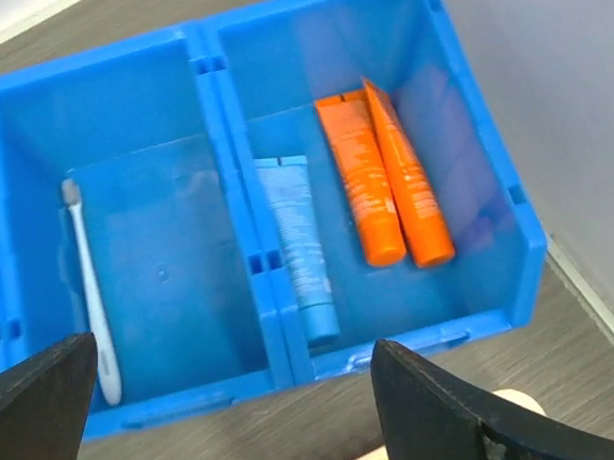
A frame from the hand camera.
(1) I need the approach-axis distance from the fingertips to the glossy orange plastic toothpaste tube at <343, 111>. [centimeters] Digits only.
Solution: 29.9
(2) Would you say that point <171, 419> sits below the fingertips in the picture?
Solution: yes
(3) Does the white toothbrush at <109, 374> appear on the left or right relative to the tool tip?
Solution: left
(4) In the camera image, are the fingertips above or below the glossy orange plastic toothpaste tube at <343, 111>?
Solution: below
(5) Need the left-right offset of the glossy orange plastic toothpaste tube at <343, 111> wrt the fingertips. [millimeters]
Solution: 85 to the right
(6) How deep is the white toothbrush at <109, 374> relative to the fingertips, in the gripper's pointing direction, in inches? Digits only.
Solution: 4.6
